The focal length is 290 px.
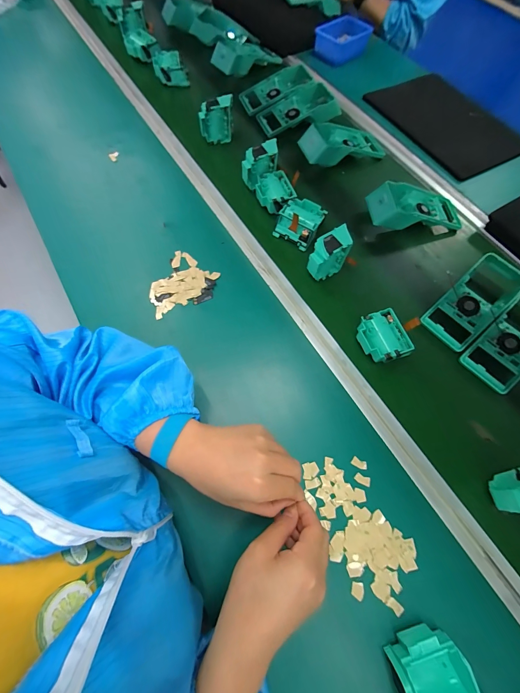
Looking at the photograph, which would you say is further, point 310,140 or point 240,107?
point 240,107

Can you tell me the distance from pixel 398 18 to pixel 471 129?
0.531 metres

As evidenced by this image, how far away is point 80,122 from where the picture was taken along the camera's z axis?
26.94 inches

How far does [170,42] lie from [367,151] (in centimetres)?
68.6

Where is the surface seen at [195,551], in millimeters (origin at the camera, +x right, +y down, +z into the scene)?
(-80, 254, 368)

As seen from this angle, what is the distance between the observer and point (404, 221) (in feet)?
1.809

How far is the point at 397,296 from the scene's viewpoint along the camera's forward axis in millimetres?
532

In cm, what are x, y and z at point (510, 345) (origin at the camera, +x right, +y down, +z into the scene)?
(39.7, -0.2, 46.8)

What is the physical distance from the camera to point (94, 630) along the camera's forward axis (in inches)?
6.93

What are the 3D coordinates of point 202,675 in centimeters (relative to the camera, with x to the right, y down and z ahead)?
(-4.5, 26.1, 23.7)

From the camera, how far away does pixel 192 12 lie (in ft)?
2.687

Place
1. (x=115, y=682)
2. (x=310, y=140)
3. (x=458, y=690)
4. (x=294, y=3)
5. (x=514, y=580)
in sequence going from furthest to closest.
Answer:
(x=294, y=3) > (x=310, y=140) > (x=514, y=580) > (x=458, y=690) > (x=115, y=682)

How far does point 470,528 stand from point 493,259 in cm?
42.4

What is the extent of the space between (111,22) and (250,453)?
1.262 meters

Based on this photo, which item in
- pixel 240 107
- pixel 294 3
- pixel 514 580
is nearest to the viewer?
pixel 514 580

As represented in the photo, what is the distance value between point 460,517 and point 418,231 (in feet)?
1.641

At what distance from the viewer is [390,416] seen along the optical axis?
42.9cm

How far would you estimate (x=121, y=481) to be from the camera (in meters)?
0.278

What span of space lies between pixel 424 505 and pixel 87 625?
0.382 m

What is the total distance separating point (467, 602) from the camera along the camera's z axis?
35.5 cm

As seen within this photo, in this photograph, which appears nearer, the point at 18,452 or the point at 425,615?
the point at 18,452

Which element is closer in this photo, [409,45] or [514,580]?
[514,580]

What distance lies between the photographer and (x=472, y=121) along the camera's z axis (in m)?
0.730
